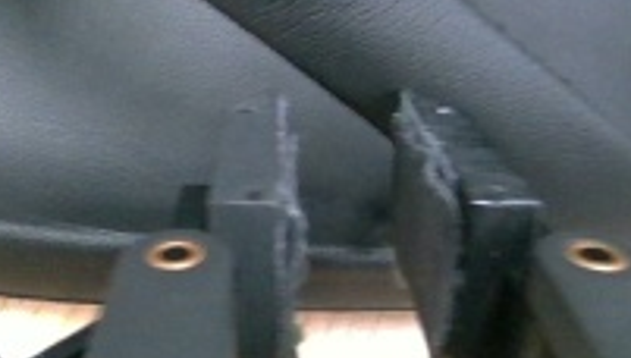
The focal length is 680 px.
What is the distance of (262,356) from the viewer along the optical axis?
0.08 meters

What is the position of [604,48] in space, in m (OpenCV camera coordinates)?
(0.075, -0.034, 0.181)

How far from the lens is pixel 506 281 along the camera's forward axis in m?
0.08

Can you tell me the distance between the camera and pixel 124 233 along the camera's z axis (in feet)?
0.35

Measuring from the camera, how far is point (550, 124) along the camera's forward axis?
0.11m

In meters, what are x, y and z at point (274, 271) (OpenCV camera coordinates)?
(-0.005, 0.010, 0.076)

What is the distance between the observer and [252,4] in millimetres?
93

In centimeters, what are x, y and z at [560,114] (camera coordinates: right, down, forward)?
(3.8, -1.0, 10.7)

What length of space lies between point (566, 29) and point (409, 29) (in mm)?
99

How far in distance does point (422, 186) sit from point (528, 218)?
1.5 cm

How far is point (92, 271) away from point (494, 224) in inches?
2.42

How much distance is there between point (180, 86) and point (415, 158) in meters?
0.06

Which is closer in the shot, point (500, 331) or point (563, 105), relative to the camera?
point (500, 331)

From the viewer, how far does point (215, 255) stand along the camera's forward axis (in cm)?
7.1

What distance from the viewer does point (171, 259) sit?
73 mm

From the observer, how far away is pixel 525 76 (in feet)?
0.34

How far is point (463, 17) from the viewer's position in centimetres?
10.0

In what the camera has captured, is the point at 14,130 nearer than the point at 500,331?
No

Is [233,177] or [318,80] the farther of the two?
[318,80]
